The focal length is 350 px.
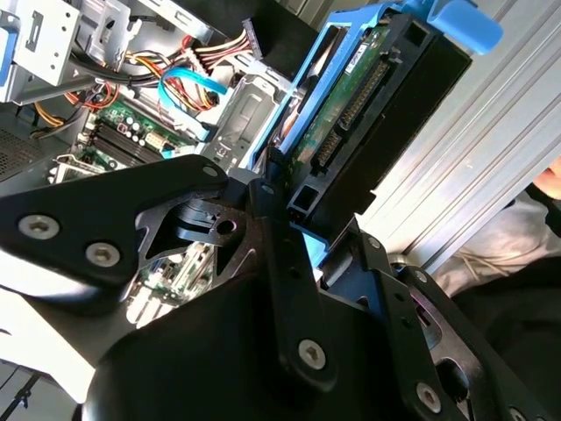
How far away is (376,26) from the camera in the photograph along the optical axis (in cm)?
11.8

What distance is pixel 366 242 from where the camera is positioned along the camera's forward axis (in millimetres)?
125

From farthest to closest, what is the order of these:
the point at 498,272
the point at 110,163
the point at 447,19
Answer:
the point at 498,272
the point at 110,163
the point at 447,19

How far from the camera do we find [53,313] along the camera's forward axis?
6.5cm

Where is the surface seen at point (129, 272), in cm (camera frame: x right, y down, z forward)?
(-3.0, 1.3, 6.8)

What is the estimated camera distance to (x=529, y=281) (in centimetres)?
67.7

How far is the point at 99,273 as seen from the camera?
0.065m

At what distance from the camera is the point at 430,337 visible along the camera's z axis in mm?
105

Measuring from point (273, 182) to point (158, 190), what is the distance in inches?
1.70

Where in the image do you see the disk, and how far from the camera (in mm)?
(368, 115), 109 mm

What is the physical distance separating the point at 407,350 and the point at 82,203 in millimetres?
80

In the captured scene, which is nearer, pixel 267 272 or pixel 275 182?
pixel 267 272

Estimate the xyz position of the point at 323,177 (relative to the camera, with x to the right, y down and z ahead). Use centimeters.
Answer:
(1.5, -1.1, 11.8)

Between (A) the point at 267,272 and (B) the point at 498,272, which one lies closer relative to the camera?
(A) the point at 267,272

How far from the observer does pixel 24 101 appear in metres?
0.285

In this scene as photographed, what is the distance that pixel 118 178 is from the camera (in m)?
0.089

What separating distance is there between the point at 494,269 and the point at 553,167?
364 millimetres

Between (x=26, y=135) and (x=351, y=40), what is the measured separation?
44.1cm
